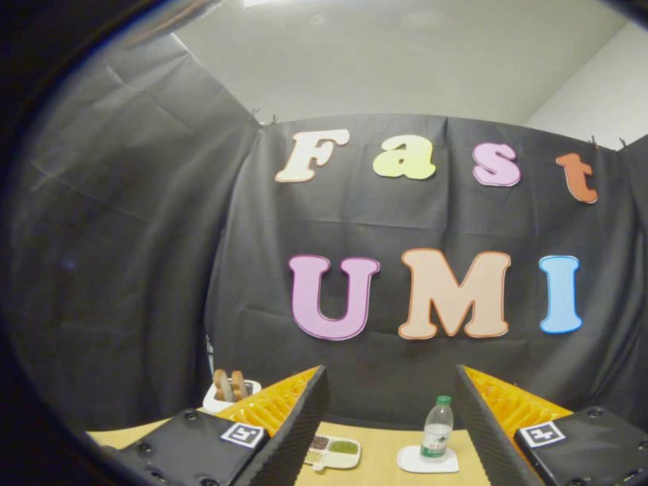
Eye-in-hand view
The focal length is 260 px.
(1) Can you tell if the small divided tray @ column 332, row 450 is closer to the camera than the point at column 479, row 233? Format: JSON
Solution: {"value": true}
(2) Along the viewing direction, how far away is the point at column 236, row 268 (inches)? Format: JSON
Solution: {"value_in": 36}
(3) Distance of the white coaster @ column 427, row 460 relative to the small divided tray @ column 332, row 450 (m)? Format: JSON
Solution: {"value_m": 0.22}
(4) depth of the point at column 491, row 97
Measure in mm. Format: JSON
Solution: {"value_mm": 1739}
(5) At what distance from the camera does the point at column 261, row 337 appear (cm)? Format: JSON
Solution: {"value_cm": 82}
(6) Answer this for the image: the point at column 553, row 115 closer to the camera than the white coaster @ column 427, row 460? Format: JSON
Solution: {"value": false}
